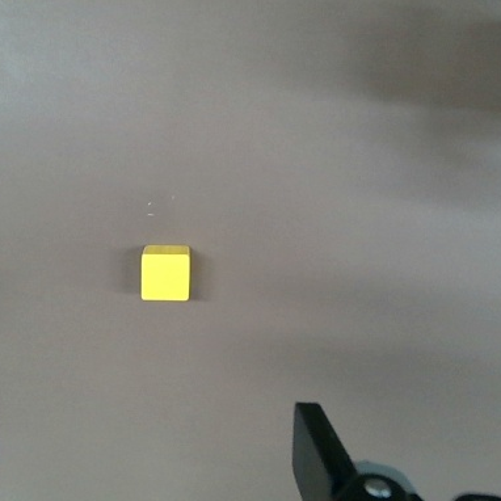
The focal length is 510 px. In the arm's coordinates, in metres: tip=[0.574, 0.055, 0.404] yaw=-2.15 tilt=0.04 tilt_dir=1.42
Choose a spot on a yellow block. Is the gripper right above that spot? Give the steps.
Yellow block: pixel (167, 264)
Where the gripper would land: (184, 234)
Gap right in the picture ≈ -0.015 m
Gap up in the picture ≈ -0.021 m
Picture right, in the arm's axes = (cos(yaw), sin(yaw)) = (cos(-2.15), sin(-2.15)) = (-0.547, -0.837)
Picture up, in the arm's axes = (-sin(yaw), cos(yaw)) = (0.837, -0.547)
Move = gap right * picture right + gap up * picture up = -0.015 * (-0.547, -0.837) + (-0.021) * (0.837, -0.547) = (-0.009, 0.024) m
New position = tip + move = (0.574, 0.055) + (-0.009, 0.024) = (0.565, 0.079) m
Length of the move = sqrt((-0.009)^2 + 0.024^2) = 0.026 m
Lined up (within 0.02 m)? 0.026 >= 0.02, so no
